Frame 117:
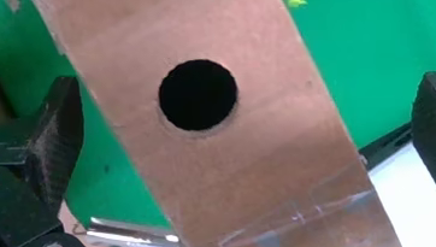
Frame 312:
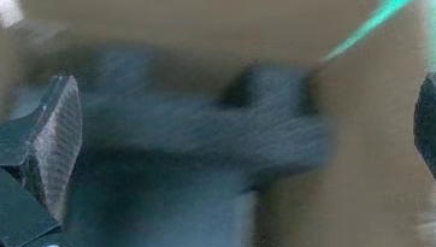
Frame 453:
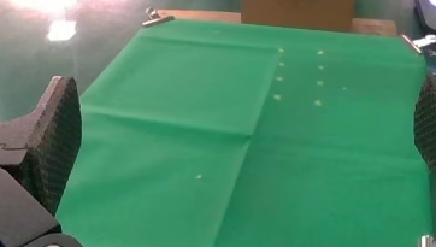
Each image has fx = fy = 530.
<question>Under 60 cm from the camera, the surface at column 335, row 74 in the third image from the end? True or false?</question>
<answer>True.</answer>
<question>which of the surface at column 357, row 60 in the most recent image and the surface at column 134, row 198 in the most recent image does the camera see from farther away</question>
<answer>That would be the surface at column 357, row 60 in the most recent image.</answer>
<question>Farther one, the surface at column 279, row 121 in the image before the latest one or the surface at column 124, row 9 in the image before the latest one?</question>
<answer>I'd go with the surface at column 279, row 121 in the image before the latest one.</answer>
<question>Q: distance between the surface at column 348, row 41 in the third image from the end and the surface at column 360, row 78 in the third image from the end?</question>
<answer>About 3.1 cm apart.</answer>
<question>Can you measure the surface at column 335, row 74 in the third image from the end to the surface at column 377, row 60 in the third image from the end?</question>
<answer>About 3.5 cm apart.</answer>
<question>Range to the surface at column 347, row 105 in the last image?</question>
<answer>That's 92.5 cm.</answer>
